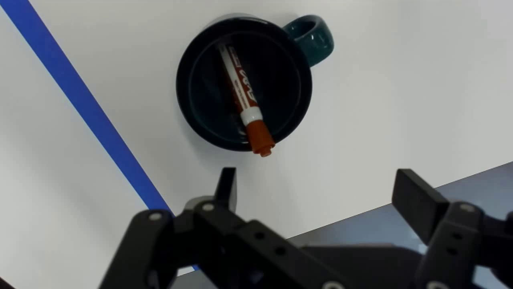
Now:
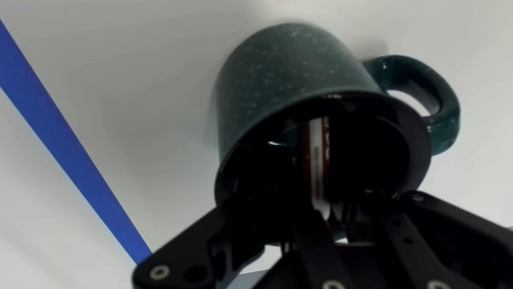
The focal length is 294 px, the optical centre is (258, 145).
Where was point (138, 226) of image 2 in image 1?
[167, 200]
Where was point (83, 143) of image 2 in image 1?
[118, 130]
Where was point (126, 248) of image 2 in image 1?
hidden
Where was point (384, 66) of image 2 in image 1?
[293, 28]
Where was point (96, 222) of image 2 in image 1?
[137, 199]
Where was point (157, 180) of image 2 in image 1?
[171, 153]
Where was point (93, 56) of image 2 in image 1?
[114, 66]
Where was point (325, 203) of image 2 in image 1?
[257, 109]
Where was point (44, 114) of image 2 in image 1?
[92, 111]
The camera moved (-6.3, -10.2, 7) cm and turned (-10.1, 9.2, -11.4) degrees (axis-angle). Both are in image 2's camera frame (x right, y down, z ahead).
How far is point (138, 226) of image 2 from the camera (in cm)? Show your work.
Same point in image 1: (167, 200)
Lens distortion: small
With the camera's turn undone = (167, 200) rotated by (10.1, -9.2, 11.4) degrees = (109, 125)
Disparity in y = 125 - 226 = -101 px
Pixels from centre = 125 - 145 = -20 px
Depth = (focal length * move down - pixels from centre * move ahead) / disparity = (294 * (-10.2) - (-20) * 7) / (-101) = (-2998.8 - (-140)) / (-101) = -2858.8 / (-101) = 28.3 cm
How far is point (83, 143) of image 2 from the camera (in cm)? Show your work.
Same point in image 1: (118, 130)
Lens distortion: small
With the camera's turn undone = (118, 130) rotated by (10.1, -9.2, 11.4) degrees = (61, 36)
Disparity in y = 36 - 143 = -107 px
Pixels from centre = 36 - 145 = -109 px
Depth = (focal length * move down - pixels from centre * move ahead) / disparity = (294 * (-10.2) - (-109) * 7) / (-107) = (-2998.8 - (-763)) / (-107) = -2235.8 / (-107) = 20.9 cm
